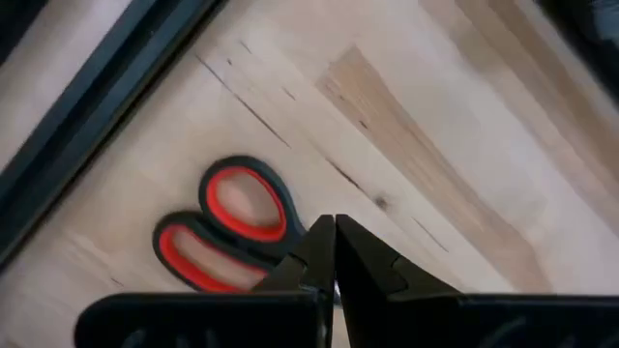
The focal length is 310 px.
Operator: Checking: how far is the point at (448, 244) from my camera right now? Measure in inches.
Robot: 6.4
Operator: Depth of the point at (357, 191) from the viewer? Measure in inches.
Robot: 6.1
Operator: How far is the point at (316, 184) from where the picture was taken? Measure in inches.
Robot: 6.0
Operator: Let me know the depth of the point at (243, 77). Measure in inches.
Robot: 5.4
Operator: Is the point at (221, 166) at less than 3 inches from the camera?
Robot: no
